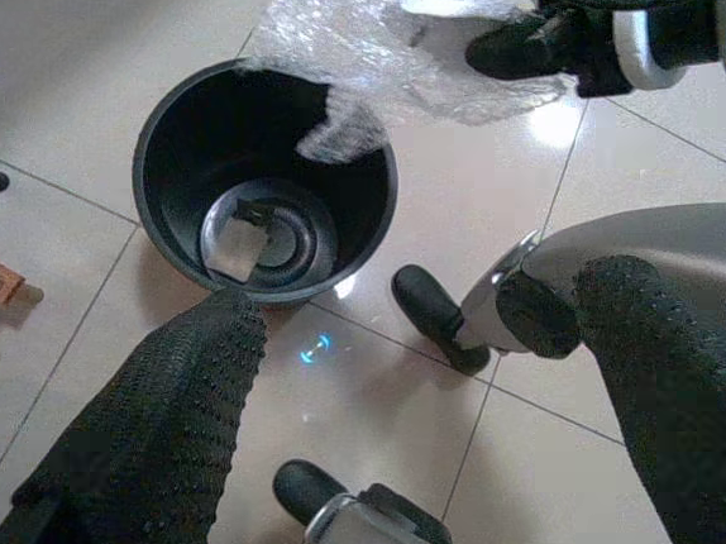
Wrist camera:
Quick one: the small pale scrap at (235, 243) or point (701, 267), which is farther out from the camera? Answer in a sentence.
Of point (701, 267) and the small pale scrap at (235, 243), the more remote from the camera is the small pale scrap at (235, 243).

I'm trying to tell which is farther from the camera, point (110, 346) or point (676, 531). Answer in a sentence.
Of point (110, 346) and point (676, 531), the camera is farther from point (110, 346).

point (473, 435) further than 10in from cam
Yes.

Please tell me the depth of point (443, 497) as seen from the camera. Give it in inches. A rough figure will do. Answer in a sentence.
From the lens, point (443, 497) is about 27in away.

